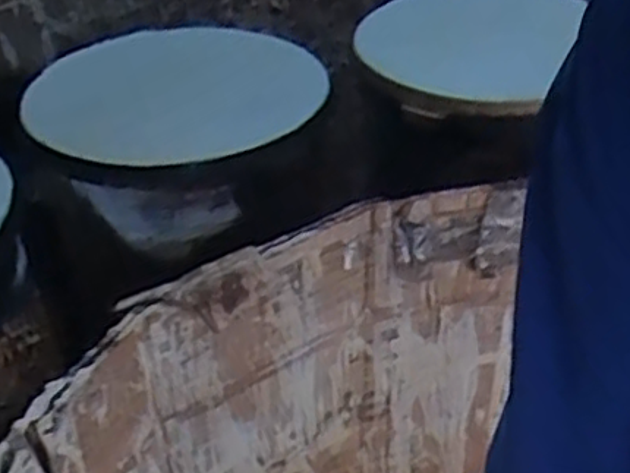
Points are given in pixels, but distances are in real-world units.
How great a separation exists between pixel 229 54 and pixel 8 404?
23.44 inches

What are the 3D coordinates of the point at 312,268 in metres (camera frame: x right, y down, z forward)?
(-0.003, 0.039, 1.039)

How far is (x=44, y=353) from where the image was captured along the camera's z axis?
3.310 ft

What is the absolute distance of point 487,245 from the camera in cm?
111.6

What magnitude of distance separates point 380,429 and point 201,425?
1.179 ft

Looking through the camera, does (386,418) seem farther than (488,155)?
Yes

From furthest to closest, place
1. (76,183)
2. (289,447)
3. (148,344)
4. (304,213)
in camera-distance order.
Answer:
(304,213) > (289,447) > (76,183) > (148,344)

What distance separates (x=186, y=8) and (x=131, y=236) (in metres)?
0.883

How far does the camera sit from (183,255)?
1.117 meters

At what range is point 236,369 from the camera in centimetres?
105.1

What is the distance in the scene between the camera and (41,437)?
799 mm

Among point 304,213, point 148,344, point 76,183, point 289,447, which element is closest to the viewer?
point 148,344

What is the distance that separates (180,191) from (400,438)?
562 millimetres

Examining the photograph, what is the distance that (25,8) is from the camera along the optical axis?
1.576m

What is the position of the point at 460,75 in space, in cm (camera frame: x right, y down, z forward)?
(24.6, -27.2, 143.0)

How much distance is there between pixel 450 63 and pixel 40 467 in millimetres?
925

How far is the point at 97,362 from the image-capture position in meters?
0.845

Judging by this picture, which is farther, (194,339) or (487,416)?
(487,416)

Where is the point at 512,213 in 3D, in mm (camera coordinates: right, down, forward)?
(257, -31, 1106)

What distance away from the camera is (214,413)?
105.6cm

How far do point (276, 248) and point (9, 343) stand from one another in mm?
310

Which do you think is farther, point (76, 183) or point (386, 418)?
point (386, 418)

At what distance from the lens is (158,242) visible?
1.076 meters
